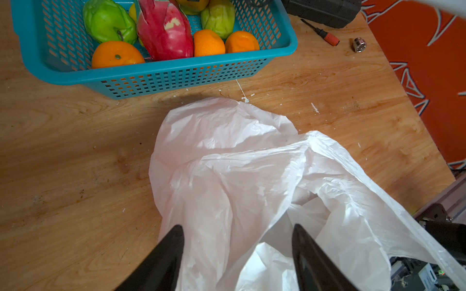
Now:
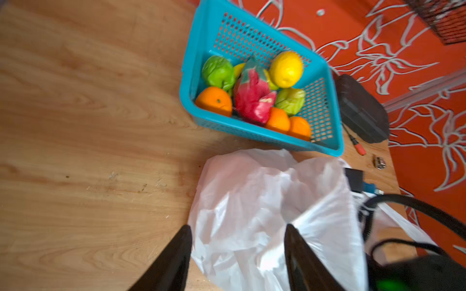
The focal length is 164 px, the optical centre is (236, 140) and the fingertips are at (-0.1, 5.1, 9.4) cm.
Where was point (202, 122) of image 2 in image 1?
[108, 89]
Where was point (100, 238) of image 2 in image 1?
[54, 264]
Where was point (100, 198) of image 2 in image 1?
[33, 227]
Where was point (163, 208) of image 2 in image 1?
[115, 204]
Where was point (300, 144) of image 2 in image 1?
[245, 57]
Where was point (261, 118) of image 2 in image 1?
[181, 52]
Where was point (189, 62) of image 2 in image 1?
[22, 18]
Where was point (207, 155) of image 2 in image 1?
[146, 127]
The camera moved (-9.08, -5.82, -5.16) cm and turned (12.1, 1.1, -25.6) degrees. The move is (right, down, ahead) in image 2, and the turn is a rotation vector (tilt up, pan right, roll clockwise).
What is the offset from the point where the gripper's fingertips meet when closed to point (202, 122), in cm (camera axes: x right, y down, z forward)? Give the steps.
Same point in image 1: (108, 89)
Lens distortion: small
Without the rotation = (108, 89) rotated by (-12.1, -1.1, 25.6) degrees = (138, 77)
Parallax in x = 138 − 202 = -64 px
Pixels from centre = 138 − 236 = -98 px
Depth = (focal length × move right − pixels from centre × move ahead) ÷ parallax = (164 × (-9.08) − (-98) × (-5.16)) ÷ (-64) = (-1489.12 − 505.68) ÷ (-64) = -1994.8 ÷ (-64) = 31.2 cm
Right of the camera ≈ -6.6 cm
Down from the camera ≈ -3.3 cm
From the fingertips = (right, down, depth) − fingertips = (-6.6, -3.3, 31.2) − (-0.1, 5.1, 9.4) = (-6.5, -8.4, 21.8) cm
Between the fingers? no
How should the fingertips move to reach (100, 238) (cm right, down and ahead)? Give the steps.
Same point in image 1: (54, 264)
Lens distortion: small
Without the rotation = (54, 264) rotated by (-12.1, -1.1, 25.6) degrees = (-31, 214)
Parallax in x = -31 − 100 = -131 px
Pixels from centre = -31 − 236 = -267 px
Depth = (focal length × move right − pixels from centre × move ahead) ÷ parallax = (164 × (-9.08) − (-267) × (-5.16)) ÷ (-131) = (-1489.12 − 1377.72) ÷ (-131) = -2866.84 ÷ (-131) = 21.9 cm
Right of the camera ≈ -18.4 cm
Down from the camera ≈ 12.3 cm
From the fingertips = (right, down, depth) − fingertips = (-18.4, 12.3, 21.9) − (-0.1, 5.1, 9.4) = (-18.3, 7.2, 12.5) cm
Between the fingers? no
